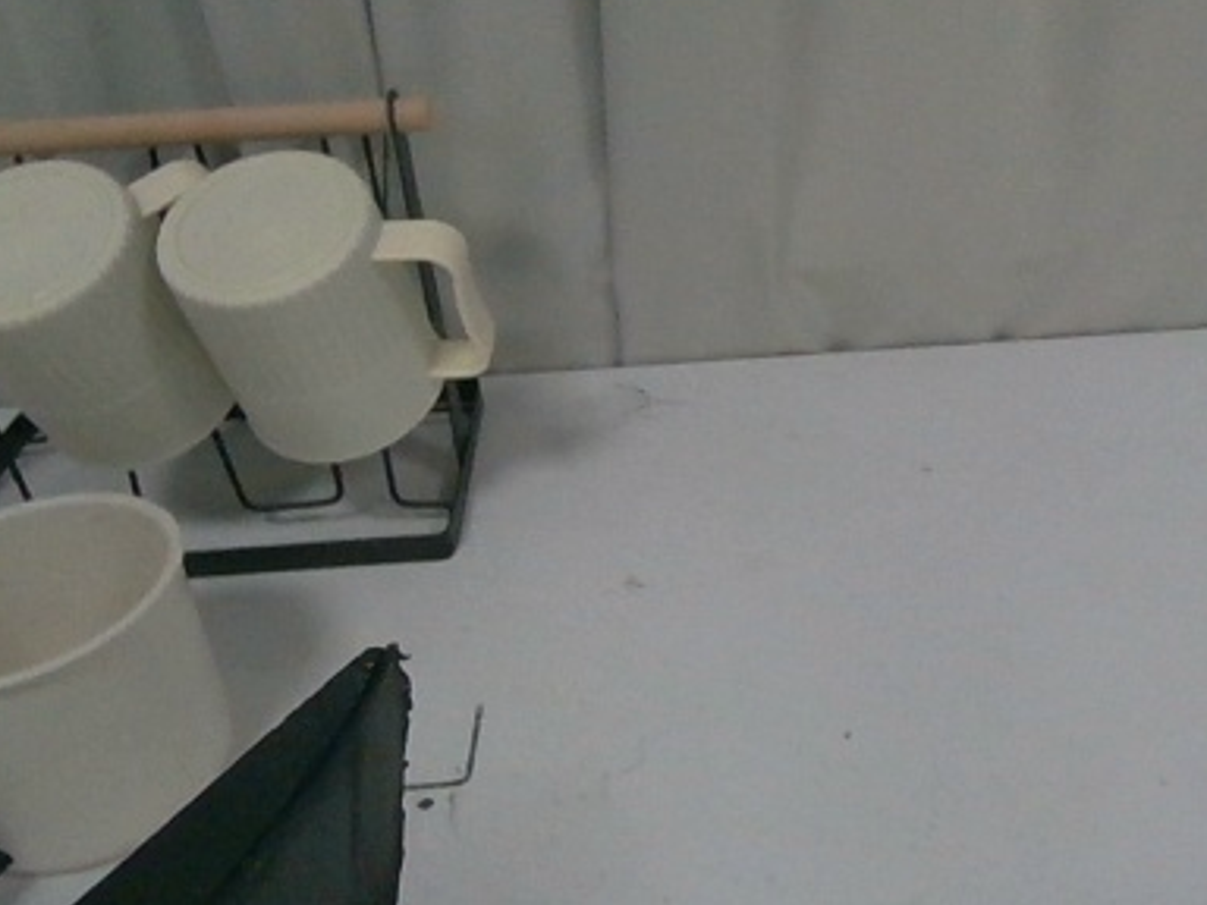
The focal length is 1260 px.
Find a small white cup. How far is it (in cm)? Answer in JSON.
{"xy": [293, 281], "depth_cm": 42.5}
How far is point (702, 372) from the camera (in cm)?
65.5
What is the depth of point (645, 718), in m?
0.449
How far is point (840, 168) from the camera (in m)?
0.597
